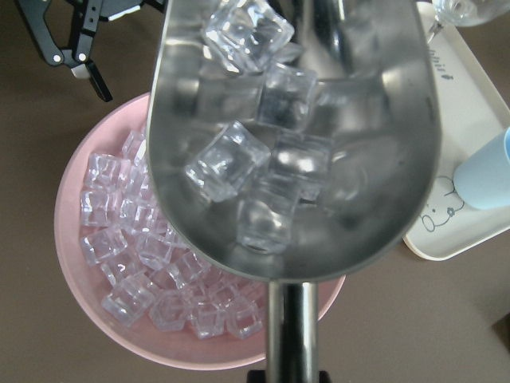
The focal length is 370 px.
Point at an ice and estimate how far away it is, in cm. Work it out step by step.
Position in the image: (220, 169)
Edge pixels: (200, 190), (253, 137)
Size in pixels = √((253 - 200)² + (190 - 137)²) = 75 px
Actual size ≈ 2.7 cm
Distance from the camera = focal length · actual size / size in pixels = 370 · 2.7 / 75 = 13.3 cm
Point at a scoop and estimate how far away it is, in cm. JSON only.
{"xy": [385, 159], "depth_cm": 12.9}
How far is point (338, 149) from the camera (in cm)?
13.4
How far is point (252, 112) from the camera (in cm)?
13.7
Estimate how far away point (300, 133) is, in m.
0.134
